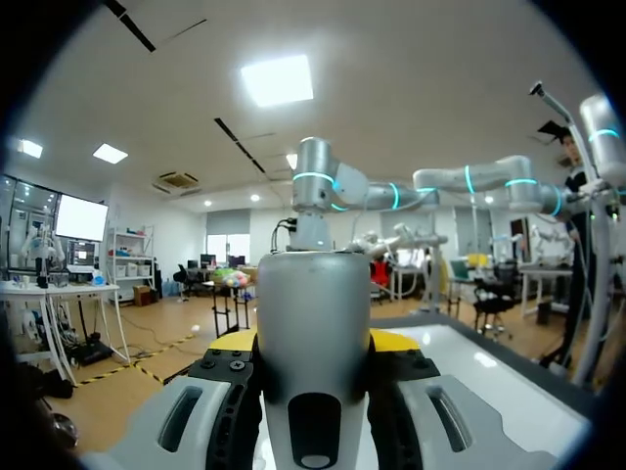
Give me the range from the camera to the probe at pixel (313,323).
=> About 0.07 metres
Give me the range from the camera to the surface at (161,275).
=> About 3.99 metres
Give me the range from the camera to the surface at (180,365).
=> About 1.35 metres
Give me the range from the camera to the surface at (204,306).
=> About 3.65 metres
